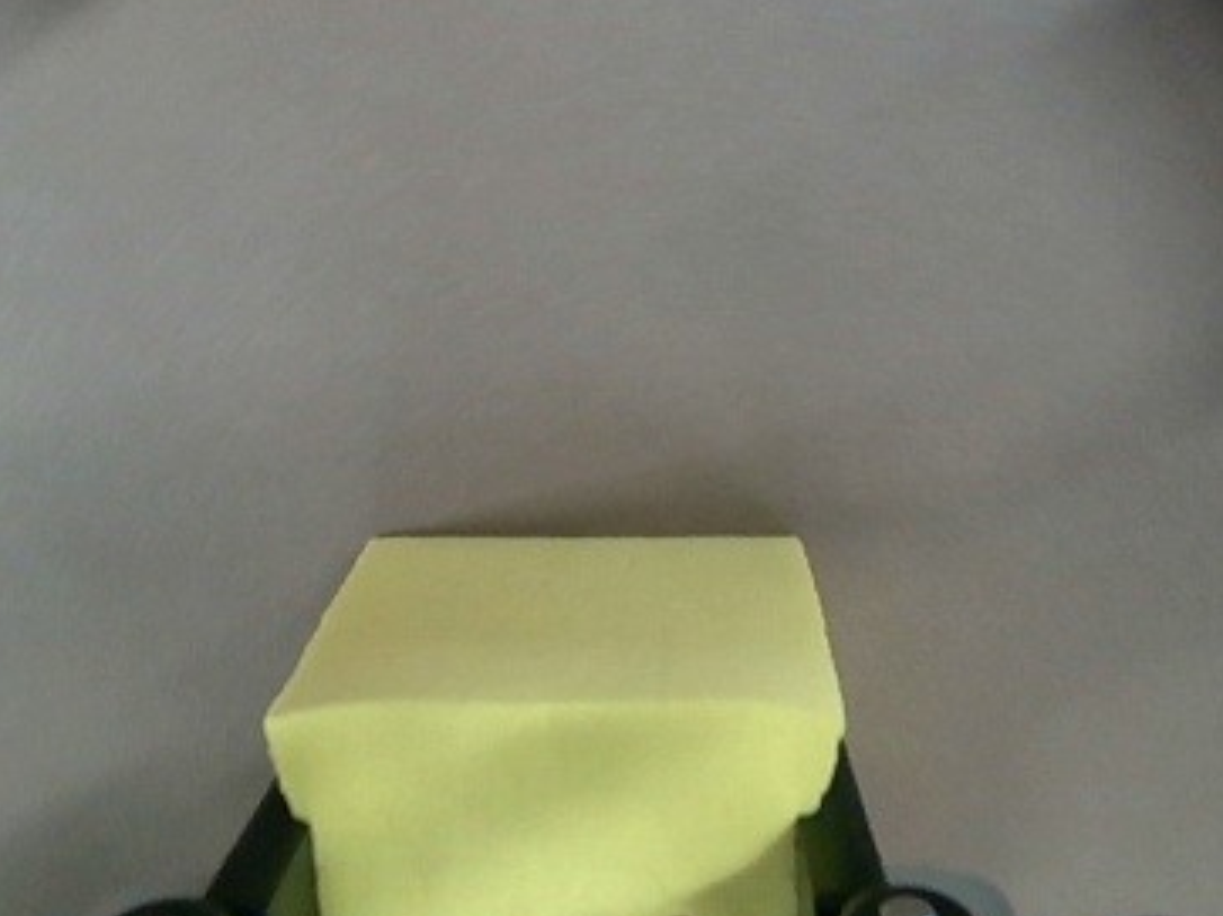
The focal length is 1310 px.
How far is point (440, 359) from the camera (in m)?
0.186
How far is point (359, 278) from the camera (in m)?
0.184
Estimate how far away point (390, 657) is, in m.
0.144
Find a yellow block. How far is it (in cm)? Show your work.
Pixel: (552, 755)
Opposite edges: (315, 834), (792, 834)
Apparent size = 792 − 315 = 477 px
Actual size ≈ 4.9 cm
Depth = focal length × actual size ÷ apparent size = 1310 × 4.9 ÷ 477 = 13.5 cm
